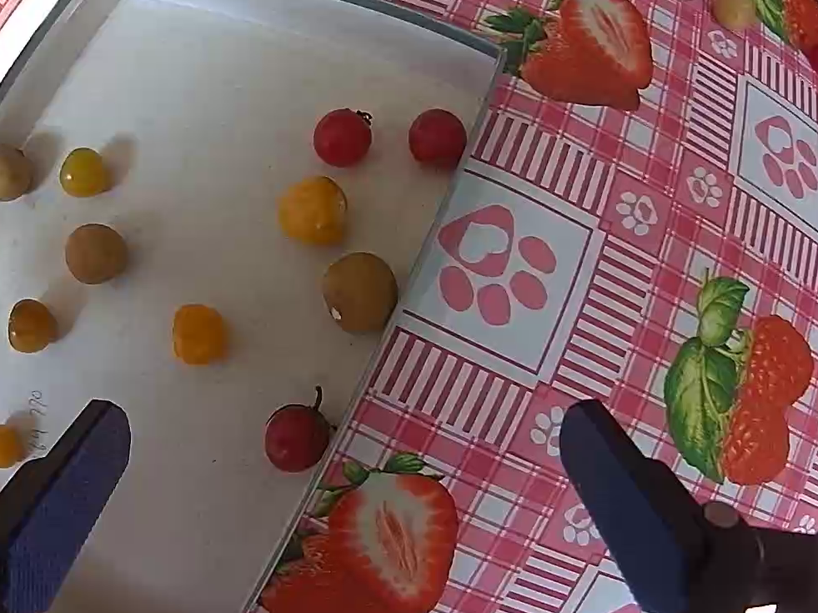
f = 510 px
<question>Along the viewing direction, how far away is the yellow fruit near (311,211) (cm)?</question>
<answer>Roughly 18 cm from the viewpoint.</answer>
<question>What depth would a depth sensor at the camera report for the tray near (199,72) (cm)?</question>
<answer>22 cm.</answer>
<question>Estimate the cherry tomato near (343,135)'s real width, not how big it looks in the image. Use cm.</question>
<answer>Approximately 2 cm.</answer>
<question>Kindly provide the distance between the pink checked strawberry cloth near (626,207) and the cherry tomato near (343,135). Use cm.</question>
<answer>12 cm</answer>
